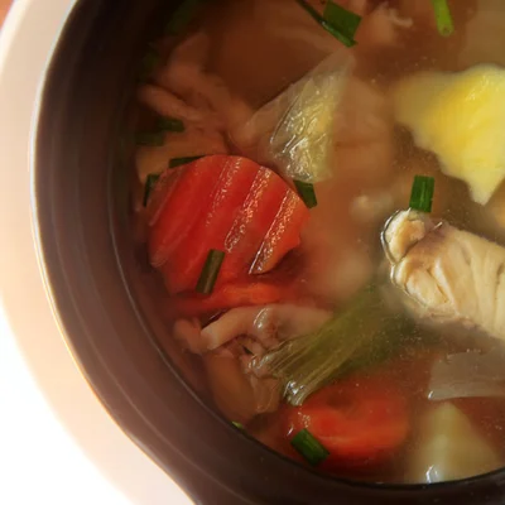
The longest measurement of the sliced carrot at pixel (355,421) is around 3.0 cm.
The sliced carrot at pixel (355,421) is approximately 2.1 cm in width.
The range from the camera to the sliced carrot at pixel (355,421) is 26.2 cm.
